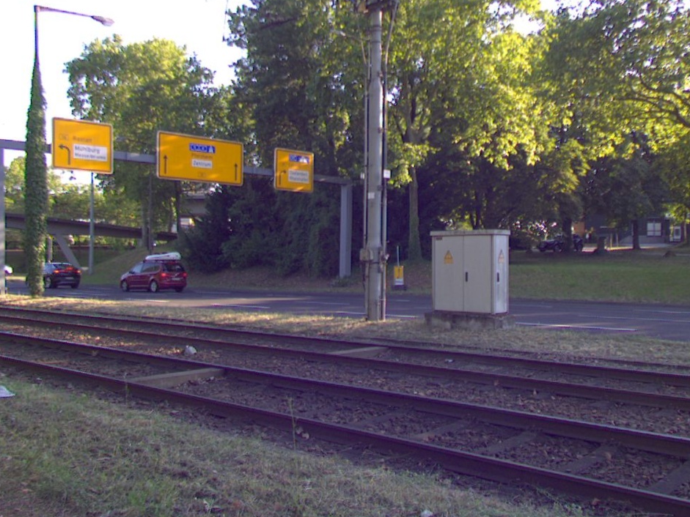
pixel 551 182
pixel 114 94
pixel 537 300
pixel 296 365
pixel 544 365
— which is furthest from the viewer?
pixel 114 94

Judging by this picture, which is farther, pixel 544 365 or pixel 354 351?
pixel 354 351

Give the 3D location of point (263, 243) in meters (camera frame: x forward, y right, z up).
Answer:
(47.03, -5.21, 0.96)

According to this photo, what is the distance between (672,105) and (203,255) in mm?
32102

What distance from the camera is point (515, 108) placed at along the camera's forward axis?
111ft

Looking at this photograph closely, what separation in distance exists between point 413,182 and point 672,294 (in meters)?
15.6

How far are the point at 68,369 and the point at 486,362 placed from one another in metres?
6.07

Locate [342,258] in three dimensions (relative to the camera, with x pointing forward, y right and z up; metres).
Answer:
(40.17, -0.16, 0.02)

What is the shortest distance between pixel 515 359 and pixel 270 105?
35204mm

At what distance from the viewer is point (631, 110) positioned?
31.4 m

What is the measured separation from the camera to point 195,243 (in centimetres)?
4989

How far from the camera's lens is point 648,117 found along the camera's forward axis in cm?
3474

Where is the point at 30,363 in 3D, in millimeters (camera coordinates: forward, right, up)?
(11147, -4730, -1532)

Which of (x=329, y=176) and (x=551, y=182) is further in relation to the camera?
(x=329, y=176)

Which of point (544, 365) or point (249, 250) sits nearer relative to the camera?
point (544, 365)

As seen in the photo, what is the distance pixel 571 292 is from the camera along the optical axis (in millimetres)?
30905

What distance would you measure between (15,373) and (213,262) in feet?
134

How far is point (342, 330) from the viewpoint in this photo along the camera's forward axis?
14.2 meters

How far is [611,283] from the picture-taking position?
3140 cm

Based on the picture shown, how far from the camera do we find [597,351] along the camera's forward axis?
10702 millimetres

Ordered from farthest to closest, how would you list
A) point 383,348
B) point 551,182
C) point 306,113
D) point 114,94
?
point 114,94
point 306,113
point 551,182
point 383,348

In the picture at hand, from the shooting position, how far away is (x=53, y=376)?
943 cm

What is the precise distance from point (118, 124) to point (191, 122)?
5834mm
